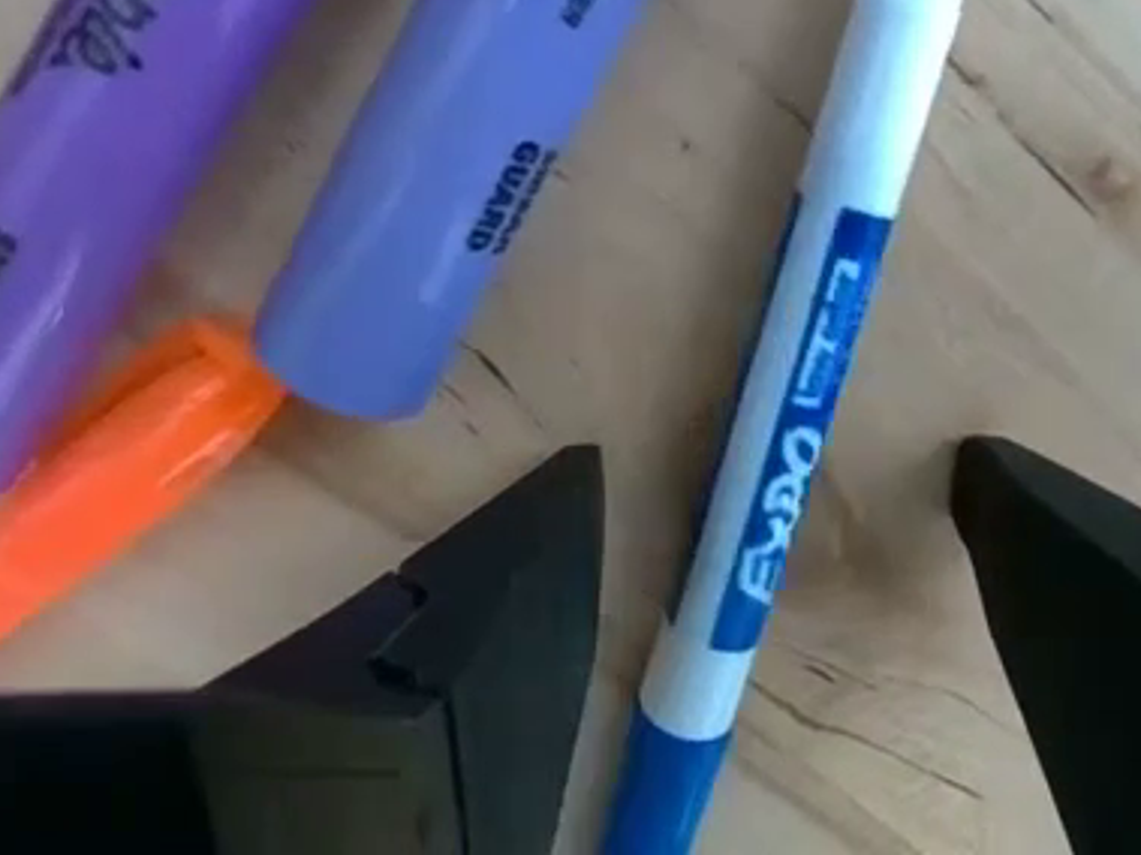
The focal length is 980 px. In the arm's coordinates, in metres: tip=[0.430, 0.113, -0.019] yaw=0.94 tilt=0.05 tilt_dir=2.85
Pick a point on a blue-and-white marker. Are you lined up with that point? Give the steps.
Blue-and-white marker: at (805, 374)
Spot straight below the gripper: (798, 478)
Gap right in the picture: about -0.001 m
Gap up in the picture: about 0.019 m
Picture right, in the arm's axes = (cos(yaw), sin(yaw)) = (cos(0.94), sin(0.94)) = (0.590, 0.808)
Picture up, in the arm's axes = (-sin(yaw), cos(yaw)) = (-0.808, 0.590)
Move = gap right * picture right + gap up * picture up = -0.001 * (0.590, 0.808) + 0.019 * (-0.808, 0.590) = (-0.016, 0.010) m
Target = tip + move = (0.430, 0.113) + (-0.016, 0.010) = (0.414, 0.123) m
Length of the move = sqrt((-0.016)^2 + 0.010^2) = 0.019 m
Lined up (within 0.02 m)? 0.019 < 0.02, so yes
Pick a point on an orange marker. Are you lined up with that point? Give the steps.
Orange marker: at (46, 522)
Spot straight below the gripper: (798, 478)
Gap right in the picture: about -0.073 m
Gap up in the picture: about 0.004 m
Picture right, in the arm's axes = (cos(yaw), sin(yaw)) = (cos(0.94), sin(0.94)) = (0.590, 0.808)
Picture up, in the arm's axes = (-sin(yaw), cos(yaw)) = (-0.808, 0.590)
Move = gap right * picture right + gap up * picture up = -0.073 * (0.590, 0.808) + 0.004 * (-0.808, 0.590) = (-0.046, -0.057) m
Target = tip + move = (0.430, 0.113) + (-0.046, -0.057) = (0.384, 0.056) m
Length of the move = sqrt((-0.046)^2 + (-0.057)^2) = 0.073 m
Lined up (within 0.02 m)? 0.073 >= 0.02, so no
